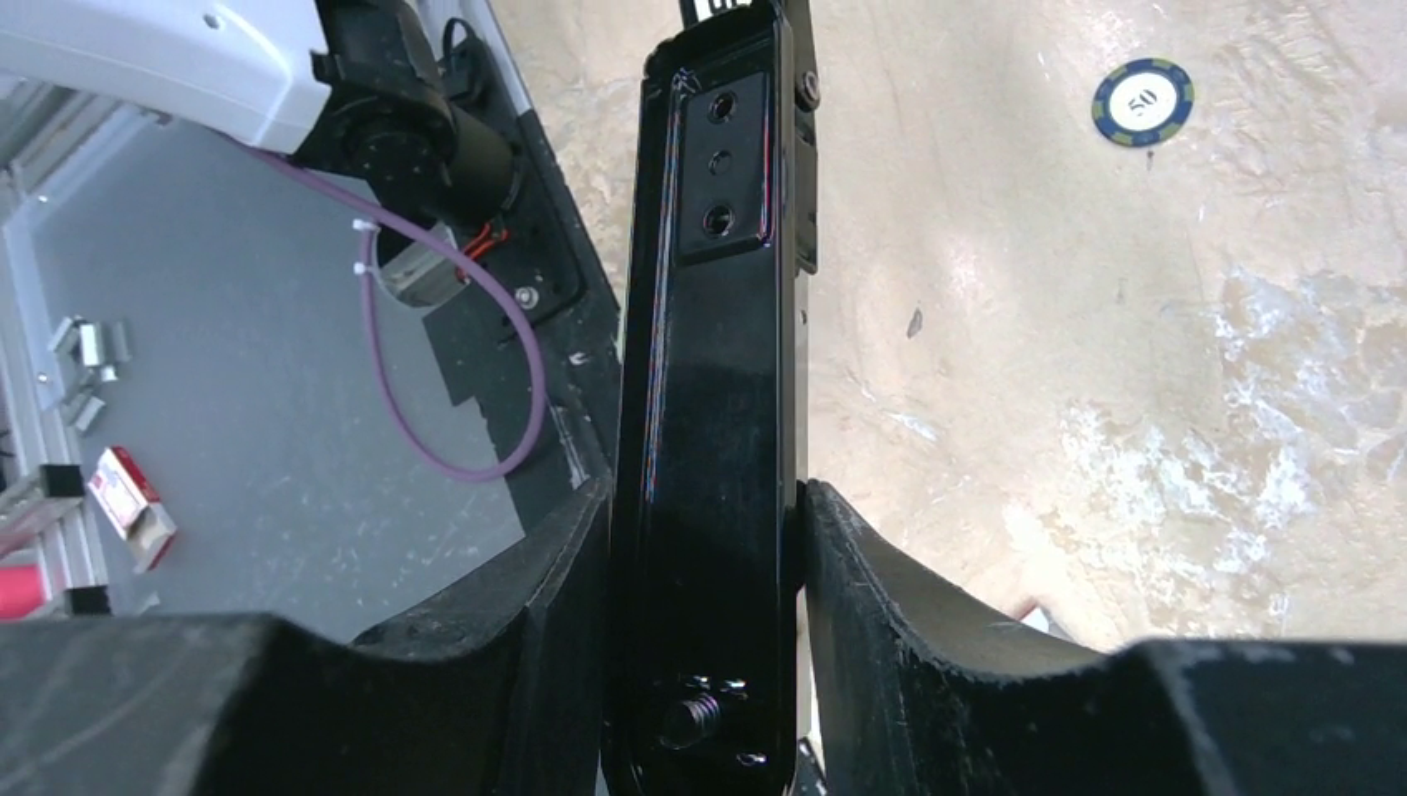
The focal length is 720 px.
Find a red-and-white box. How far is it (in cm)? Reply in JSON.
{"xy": [125, 493], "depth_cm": 56.0}
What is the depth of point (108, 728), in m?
0.030
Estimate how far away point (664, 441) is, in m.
0.138
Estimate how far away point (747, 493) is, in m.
0.127
